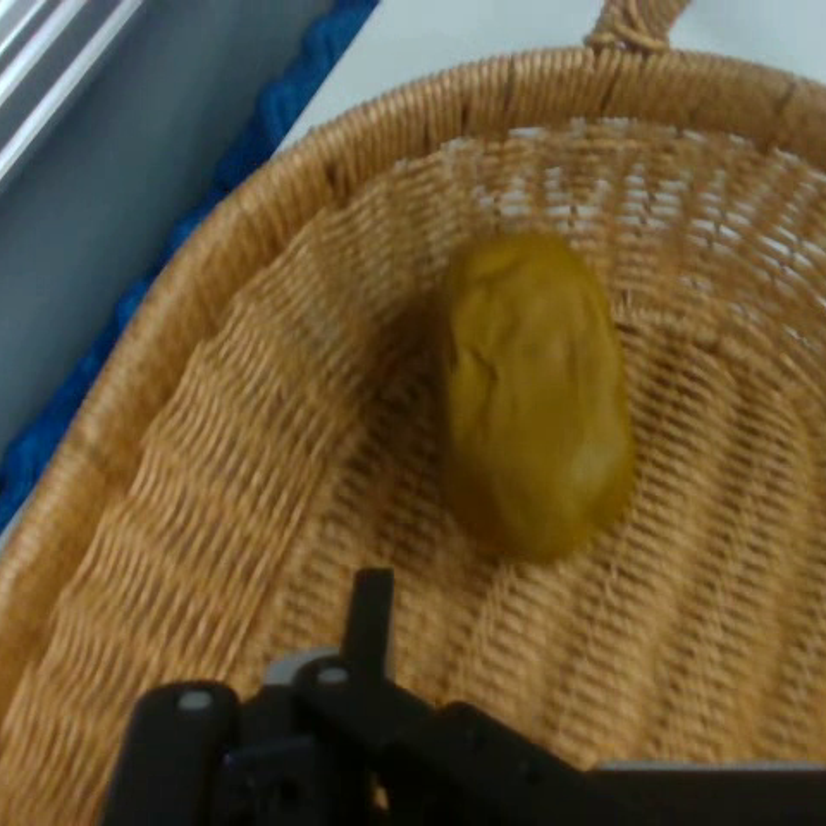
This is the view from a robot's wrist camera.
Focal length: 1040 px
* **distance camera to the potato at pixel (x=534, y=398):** 26 centimeters.
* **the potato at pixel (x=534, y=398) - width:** 5 centimeters.
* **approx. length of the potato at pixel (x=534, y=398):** 9 centimeters.
